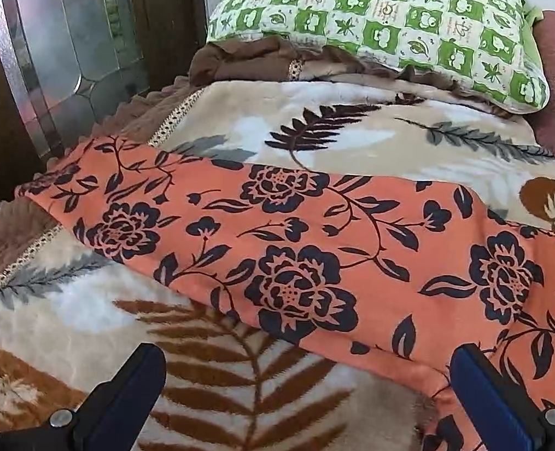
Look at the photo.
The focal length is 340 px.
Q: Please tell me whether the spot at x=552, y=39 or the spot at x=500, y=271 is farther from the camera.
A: the spot at x=552, y=39
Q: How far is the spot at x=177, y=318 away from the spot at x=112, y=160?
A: 7.7 in
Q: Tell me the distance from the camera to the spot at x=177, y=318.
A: 8.0 in
